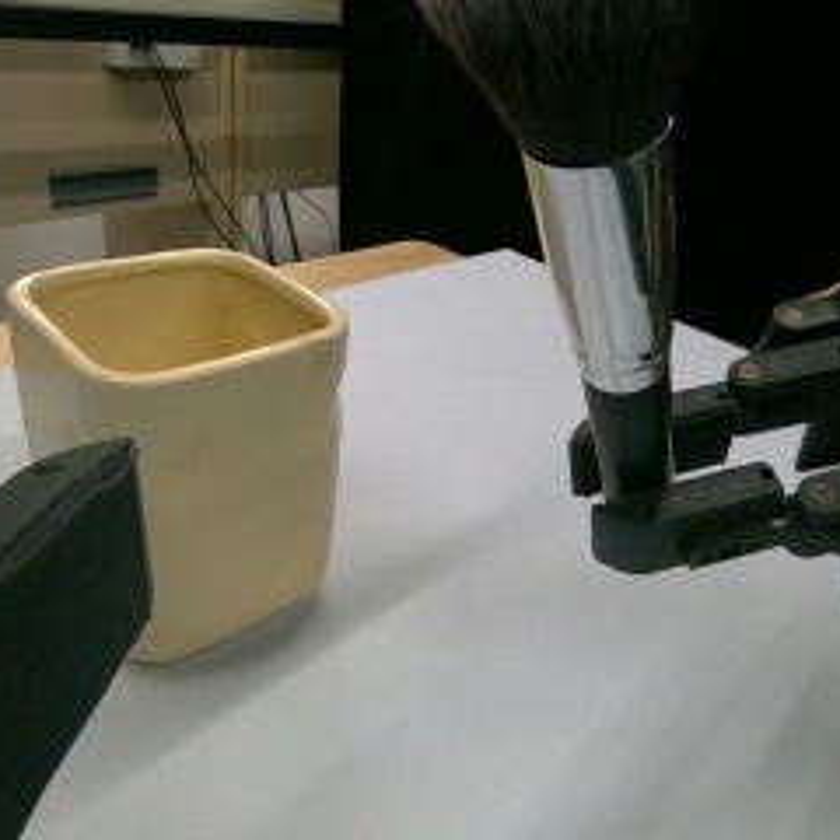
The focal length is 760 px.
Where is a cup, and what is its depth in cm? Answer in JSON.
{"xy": [218, 334], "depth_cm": 27.9}
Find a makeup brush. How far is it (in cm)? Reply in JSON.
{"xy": [575, 64], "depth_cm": 8.5}
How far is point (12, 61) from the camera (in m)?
1.231
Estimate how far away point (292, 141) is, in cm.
166.0
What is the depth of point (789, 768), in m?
0.243
